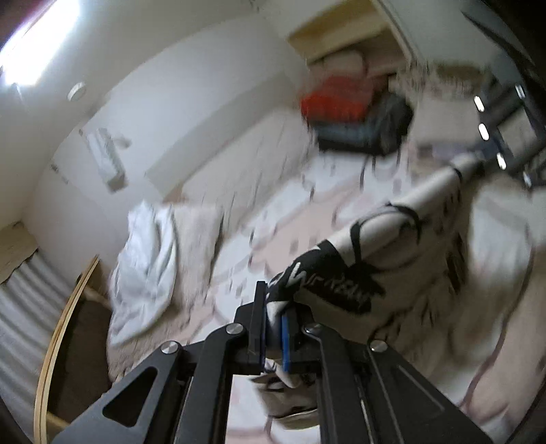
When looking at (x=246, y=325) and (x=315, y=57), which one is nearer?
(x=246, y=325)

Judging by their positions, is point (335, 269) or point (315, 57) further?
point (315, 57)

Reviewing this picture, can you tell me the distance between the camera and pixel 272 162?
806mm

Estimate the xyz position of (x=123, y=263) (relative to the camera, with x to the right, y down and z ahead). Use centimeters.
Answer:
(-53.3, 10.9, 62.1)

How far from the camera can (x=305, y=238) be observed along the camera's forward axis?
1.724 ft

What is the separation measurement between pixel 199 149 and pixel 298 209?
0.790m

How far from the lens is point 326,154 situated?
2.520 feet

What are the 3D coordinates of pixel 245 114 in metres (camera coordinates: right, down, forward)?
(-0.157, -0.742, 1.156)

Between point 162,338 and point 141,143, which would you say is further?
point 141,143

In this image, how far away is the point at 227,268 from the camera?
642 mm

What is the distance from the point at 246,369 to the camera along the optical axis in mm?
63

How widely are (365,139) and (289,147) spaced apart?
1.196 feet

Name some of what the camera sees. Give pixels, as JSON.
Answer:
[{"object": "wooden shelf", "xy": [61, 327]}]

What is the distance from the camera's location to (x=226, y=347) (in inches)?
2.56

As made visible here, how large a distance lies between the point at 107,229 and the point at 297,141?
1109 mm

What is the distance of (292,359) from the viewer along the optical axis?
0.063 m

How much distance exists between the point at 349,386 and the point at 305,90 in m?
1.545

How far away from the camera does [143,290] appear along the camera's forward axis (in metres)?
0.570
